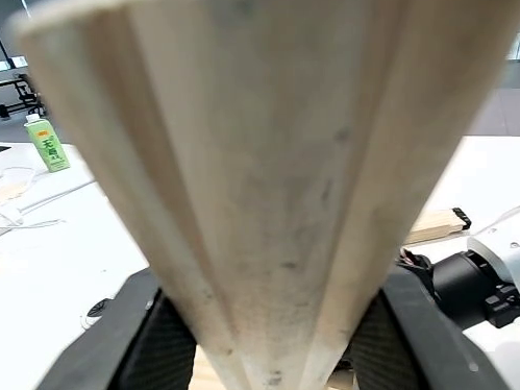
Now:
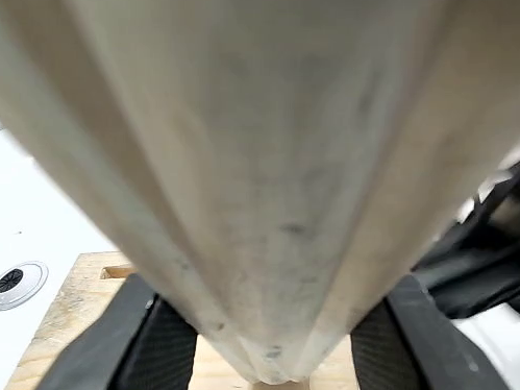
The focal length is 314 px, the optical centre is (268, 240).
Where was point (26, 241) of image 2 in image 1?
[109, 276]
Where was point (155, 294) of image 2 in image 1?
on the gripper
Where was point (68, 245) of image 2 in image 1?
hidden
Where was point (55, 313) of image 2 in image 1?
hidden
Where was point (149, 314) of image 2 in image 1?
on the gripper
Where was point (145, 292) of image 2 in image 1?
on the gripper
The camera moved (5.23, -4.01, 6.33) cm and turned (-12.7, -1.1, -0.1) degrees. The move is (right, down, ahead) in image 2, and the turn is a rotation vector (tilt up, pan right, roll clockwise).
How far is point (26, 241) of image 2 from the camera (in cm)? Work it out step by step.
Match in image 1: (109, 276)
Lens distortion: small
With the camera's turn undone = (109, 276) rotated by (12.7, 1.1, 0.1) degrees = (117, 206)
Parallax in x = 117 - 26 = 91 px
Pixels from centre = 117 - 268 = -151 px
Depth = (focal length * move right - pixels from centre * move ahead) / parallax = (314 * 5.23 - (-151) * 6.33) / 91 = (1642.22 - (-955.83)) / 91 = 2598.05 / 91 = 28.6 cm
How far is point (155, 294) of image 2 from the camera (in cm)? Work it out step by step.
Match in image 1: it moves with the camera, so can't triangulate
Depth ≈ 6.7 cm
